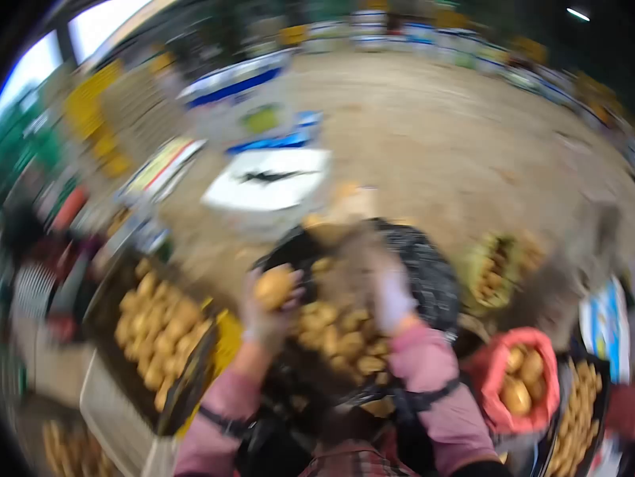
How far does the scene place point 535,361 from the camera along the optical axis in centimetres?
39.4

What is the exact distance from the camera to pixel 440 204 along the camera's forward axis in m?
1.230

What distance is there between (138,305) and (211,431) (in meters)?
0.733

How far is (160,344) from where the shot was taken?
62.7cm

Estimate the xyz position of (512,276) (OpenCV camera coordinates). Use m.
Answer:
(0.709, 0.123, 0.675)

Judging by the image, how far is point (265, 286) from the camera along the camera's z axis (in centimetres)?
38.7

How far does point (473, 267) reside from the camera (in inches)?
29.45

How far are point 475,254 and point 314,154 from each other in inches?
29.71

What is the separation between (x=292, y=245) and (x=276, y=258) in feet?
0.298

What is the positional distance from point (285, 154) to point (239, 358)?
87.7cm

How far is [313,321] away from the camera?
85.2 centimetres

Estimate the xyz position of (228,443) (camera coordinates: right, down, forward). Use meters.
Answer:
(-0.143, 0.302, 0.251)

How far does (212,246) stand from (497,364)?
136.1 centimetres

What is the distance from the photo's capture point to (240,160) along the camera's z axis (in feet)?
3.460

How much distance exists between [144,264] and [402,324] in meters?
0.910

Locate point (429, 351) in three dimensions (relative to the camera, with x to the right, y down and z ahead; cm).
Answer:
(15.6, 15.7, 29.0)

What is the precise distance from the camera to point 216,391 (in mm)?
301

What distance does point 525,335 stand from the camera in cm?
41.0
